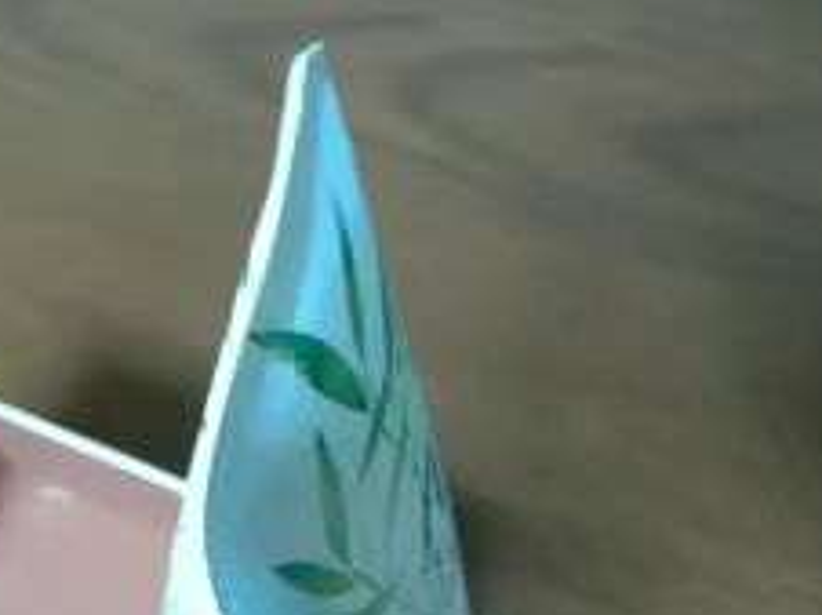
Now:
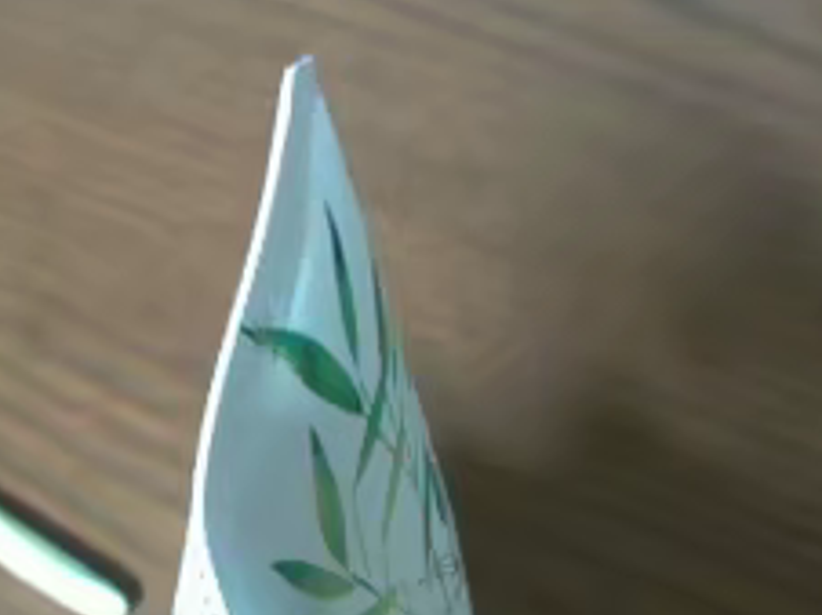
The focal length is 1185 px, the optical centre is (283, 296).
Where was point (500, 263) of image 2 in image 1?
[144, 258]
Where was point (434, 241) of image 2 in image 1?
[105, 246]
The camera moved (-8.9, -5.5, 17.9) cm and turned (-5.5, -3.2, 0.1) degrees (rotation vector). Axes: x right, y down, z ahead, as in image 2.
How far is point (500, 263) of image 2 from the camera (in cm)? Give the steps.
Match in image 1: (144, 258)
Lens distortion: small
Corrected for the turn = (144, 258) rotated by (5.5, 3.2, -0.1) degrees = (210, 144)
Shift in x = 210 - 500 = -290 px
Pixels from centre = 210 - 283 = -73 px
Depth = (focal length * move right - pixels from centre * move ahead) / shift = (1185 * (-8.9) - (-73) * 17.9) / (-290) = (-10546.5 - (-1306.7)) / (-290) = -9239.8 / (-290) = 31.9 cm
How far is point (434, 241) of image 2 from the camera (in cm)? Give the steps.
Match in image 1: (105, 246)
Lens distortion: small
Corrected for the turn = (105, 246) rotated by (5.5, 3.2, -0.1) degrees = (171, 132)
Shift in x = 171 - 434 = -263 px
Pixels from centre = 171 - 283 = -112 px
Depth = (focal length * move right - pixels from centre * move ahead) / shift = (1185 * (-8.9) - (-112) * 17.9) / (-263) = (-10546.5 - (-2004.8)) / (-263) = -8541.7 / (-263) = 32.5 cm
